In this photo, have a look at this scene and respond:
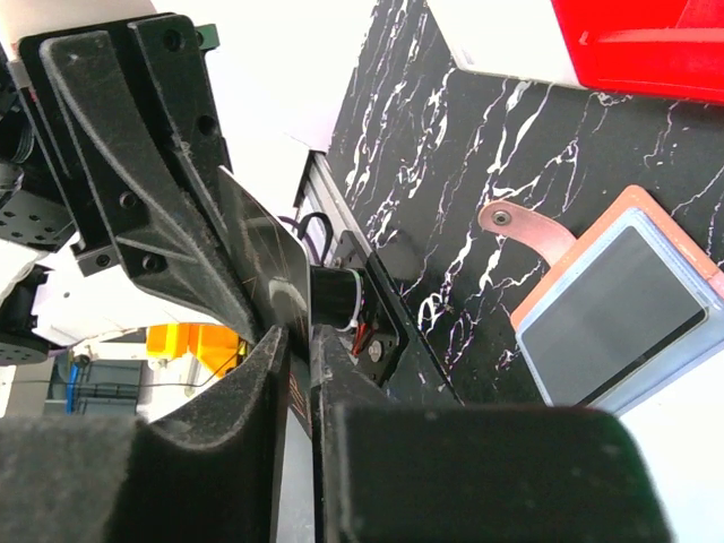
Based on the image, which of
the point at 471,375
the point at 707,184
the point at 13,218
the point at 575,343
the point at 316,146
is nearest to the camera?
the point at 707,184

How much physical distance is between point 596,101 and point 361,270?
282mm

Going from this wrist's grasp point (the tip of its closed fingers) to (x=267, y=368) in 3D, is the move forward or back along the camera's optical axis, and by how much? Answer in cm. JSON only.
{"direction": "back", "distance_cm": 4.6}

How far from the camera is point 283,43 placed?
2.059 feet

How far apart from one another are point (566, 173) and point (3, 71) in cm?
28.9

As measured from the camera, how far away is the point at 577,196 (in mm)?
275

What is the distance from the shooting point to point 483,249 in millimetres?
342

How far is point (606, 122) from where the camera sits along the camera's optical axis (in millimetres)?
266

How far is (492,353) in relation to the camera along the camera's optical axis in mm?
319

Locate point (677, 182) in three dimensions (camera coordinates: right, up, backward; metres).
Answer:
(0.138, 0.039, -0.226)

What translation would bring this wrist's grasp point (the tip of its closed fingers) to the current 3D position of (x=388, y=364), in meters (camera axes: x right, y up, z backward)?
(0.042, -0.063, -0.285)

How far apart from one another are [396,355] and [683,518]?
0.830ft

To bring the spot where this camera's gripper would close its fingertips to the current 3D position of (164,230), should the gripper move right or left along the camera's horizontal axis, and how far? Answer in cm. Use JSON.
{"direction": "left", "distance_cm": 5.9}

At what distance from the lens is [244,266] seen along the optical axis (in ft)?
0.531

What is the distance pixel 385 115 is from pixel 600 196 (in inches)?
12.19

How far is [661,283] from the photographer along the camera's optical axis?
213 millimetres

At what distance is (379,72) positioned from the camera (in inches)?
21.94

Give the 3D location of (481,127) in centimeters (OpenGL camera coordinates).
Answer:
(8.6, 10.5, -36.5)

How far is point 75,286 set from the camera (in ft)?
1.468

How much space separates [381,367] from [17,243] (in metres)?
0.298

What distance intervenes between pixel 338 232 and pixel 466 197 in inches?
10.20

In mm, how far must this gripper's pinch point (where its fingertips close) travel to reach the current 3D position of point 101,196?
102

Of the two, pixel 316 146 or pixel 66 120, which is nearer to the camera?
pixel 66 120

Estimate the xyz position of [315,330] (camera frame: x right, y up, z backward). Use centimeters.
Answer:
(-1.3, -1.6, -13.6)

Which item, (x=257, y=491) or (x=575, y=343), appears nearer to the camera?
(x=257, y=491)

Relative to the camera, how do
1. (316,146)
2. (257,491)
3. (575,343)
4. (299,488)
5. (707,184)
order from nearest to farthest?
1. (257,491)
2. (707,184)
3. (575,343)
4. (299,488)
5. (316,146)

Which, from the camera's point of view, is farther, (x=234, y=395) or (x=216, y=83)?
(x=216, y=83)
